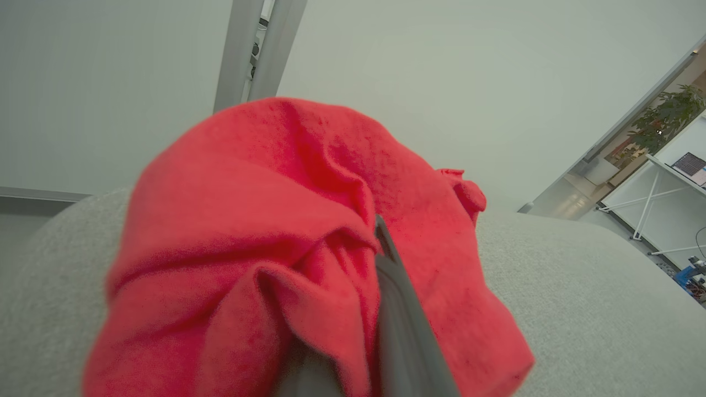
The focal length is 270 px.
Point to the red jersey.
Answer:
(265, 220)

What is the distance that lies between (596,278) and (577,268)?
0.075 ft

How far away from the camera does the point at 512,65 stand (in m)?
0.509

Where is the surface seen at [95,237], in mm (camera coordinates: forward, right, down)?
(133, -133, 9)

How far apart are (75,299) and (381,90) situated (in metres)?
0.470

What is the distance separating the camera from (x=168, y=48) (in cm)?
32.7

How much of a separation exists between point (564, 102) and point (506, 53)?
0.260 m

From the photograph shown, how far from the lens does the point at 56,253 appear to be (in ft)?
0.421

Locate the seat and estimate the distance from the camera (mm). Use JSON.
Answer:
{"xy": [595, 298], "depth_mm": 242}

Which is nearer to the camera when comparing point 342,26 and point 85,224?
point 85,224

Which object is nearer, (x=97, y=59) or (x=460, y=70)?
(x=97, y=59)

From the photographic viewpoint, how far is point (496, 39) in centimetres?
46.2

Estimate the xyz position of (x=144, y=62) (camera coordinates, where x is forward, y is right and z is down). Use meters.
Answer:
(0.328, -0.265, -0.199)

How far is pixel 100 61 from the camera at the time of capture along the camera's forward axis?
12.20 inches

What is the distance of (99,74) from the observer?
31.8 centimetres

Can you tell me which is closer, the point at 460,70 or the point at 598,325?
the point at 598,325

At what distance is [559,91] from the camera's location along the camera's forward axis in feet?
1.936

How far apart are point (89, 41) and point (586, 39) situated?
820 millimetres

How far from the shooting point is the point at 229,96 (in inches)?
15.43
